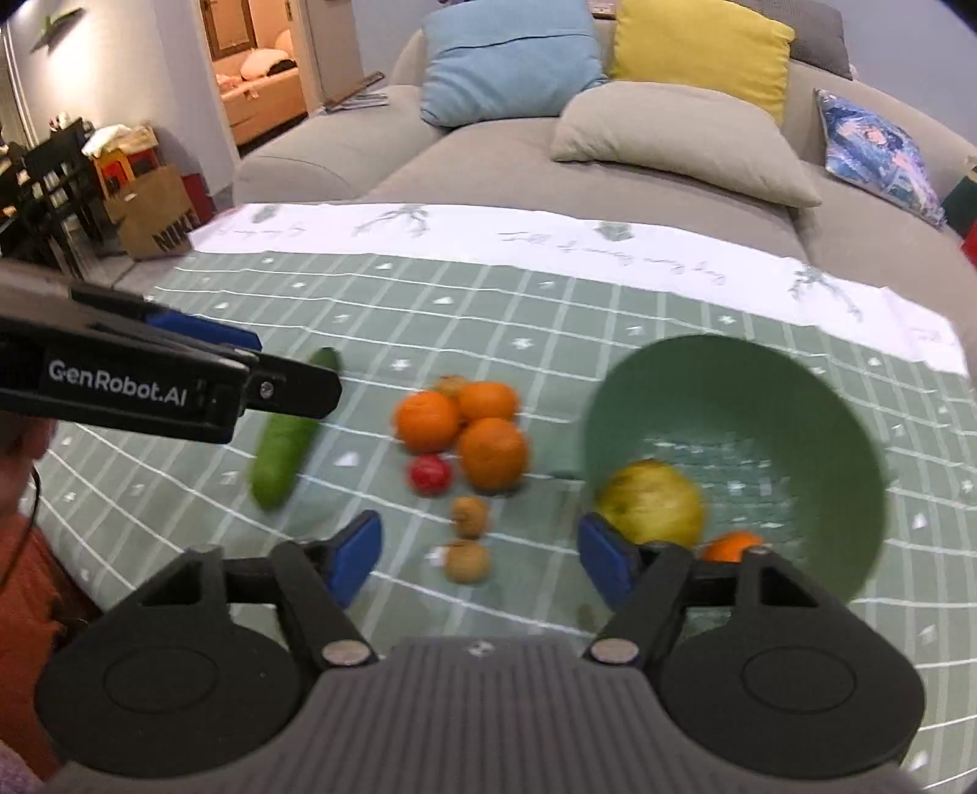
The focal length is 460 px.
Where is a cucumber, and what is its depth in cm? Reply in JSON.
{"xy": [286, 442], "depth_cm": 31.0}
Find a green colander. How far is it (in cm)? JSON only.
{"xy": [781, 462], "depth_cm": 28.1}
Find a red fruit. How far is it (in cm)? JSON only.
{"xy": [428, 475], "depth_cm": 29.7}
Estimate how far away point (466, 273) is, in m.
0.481
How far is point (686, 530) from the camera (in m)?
0.220
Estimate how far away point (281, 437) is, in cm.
31.0
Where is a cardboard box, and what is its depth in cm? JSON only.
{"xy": [154, 216], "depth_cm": 141.3}
